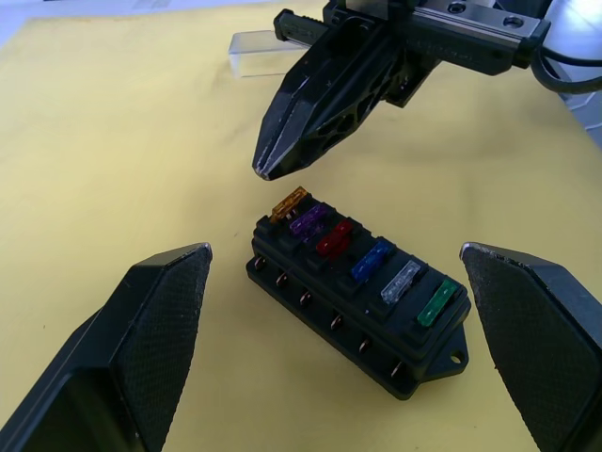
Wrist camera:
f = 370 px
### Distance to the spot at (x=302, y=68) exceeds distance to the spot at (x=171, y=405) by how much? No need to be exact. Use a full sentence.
The spot at (x=302, y=68) is more remote from the camera than the spot at (x=171, y=405) by 7cm.

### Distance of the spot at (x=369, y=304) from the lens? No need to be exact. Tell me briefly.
The camera is separated from the spot at (x=369, y=304) by 15cm.

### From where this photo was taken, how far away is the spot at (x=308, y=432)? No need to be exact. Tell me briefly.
The camera depth at the spot at (x=308, y=432) is 14cm.

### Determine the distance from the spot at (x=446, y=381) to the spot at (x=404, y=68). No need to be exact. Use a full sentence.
Measured point to point, the spot at (x=446, y=381) and the spot at (x=404, y=68) are 13cm apart.

